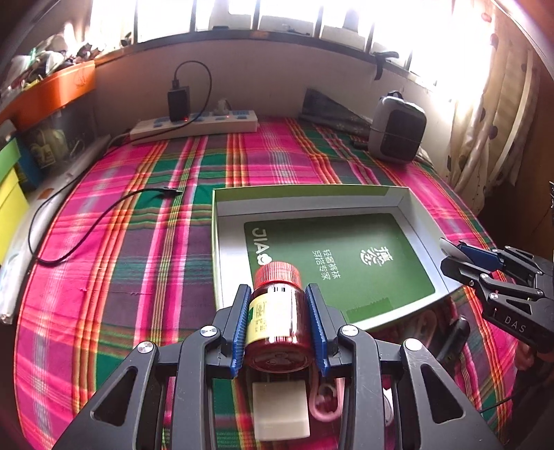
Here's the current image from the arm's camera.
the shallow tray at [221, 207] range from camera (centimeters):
20.4
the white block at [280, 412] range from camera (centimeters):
9.3
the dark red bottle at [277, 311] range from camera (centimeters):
9.4
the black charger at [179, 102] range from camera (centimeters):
31.3
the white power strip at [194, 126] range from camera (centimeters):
33.6
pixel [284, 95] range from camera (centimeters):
41.8
